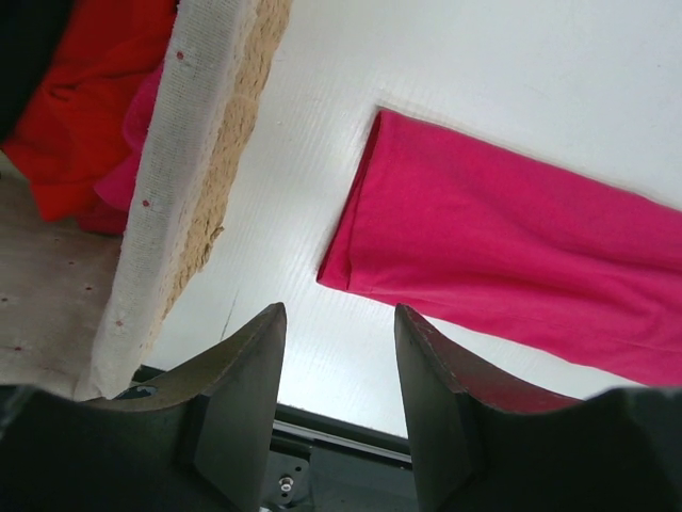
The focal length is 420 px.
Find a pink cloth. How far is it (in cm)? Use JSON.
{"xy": [503, 244], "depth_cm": 32.4}
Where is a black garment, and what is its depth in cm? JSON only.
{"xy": [32, 24], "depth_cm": 20.7}
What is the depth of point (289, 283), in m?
0.344
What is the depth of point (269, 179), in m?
0.310
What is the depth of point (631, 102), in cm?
30.4
